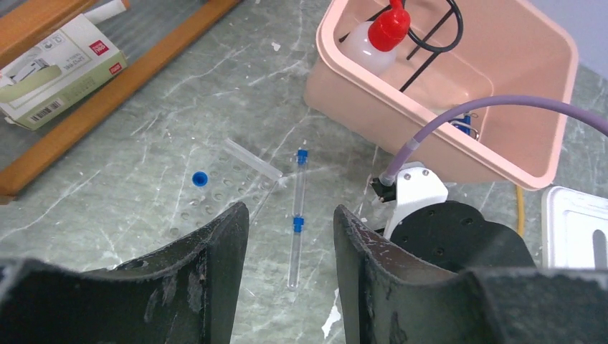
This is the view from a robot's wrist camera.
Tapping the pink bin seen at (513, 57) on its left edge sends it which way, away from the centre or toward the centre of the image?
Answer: away from the centre
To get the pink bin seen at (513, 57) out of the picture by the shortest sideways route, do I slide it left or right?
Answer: right
